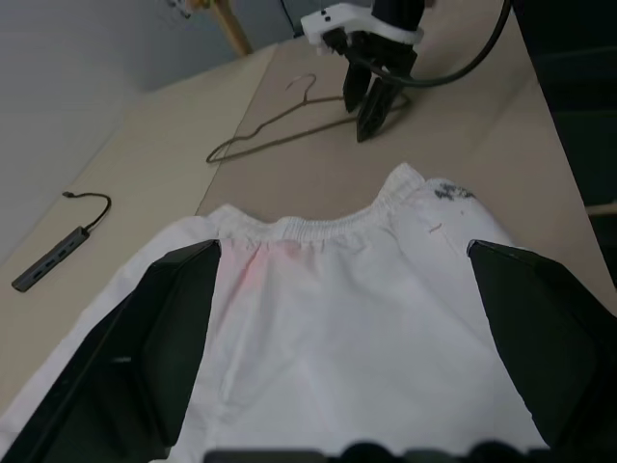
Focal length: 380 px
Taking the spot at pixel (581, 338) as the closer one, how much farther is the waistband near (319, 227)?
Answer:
Around 10.6 inches
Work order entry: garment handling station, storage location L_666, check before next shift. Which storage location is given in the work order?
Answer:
L_666
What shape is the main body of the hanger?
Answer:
It is a wide, flattened triangle with rounded corners.
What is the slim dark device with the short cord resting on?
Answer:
The pale tabletop.
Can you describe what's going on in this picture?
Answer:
A white garment with a gathered, elastic-looking edge lies on a pale tabletop, framed by the dark jaws of a gripper. Beyond it are a clothes hanger and another robotic gripper with a black cable. A slim dark device with a short cord rests off to the left.
